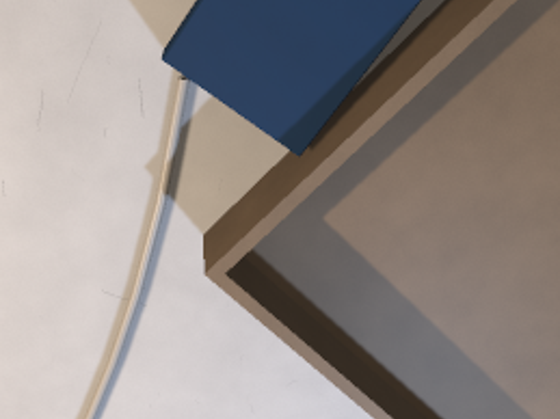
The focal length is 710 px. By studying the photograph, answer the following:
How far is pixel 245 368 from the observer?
13.71 inches

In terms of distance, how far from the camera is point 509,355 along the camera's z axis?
0.359 metres

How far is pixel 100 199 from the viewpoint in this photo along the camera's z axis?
0.309m

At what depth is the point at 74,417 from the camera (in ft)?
1.140

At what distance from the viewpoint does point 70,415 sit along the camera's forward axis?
34.7 centimetres
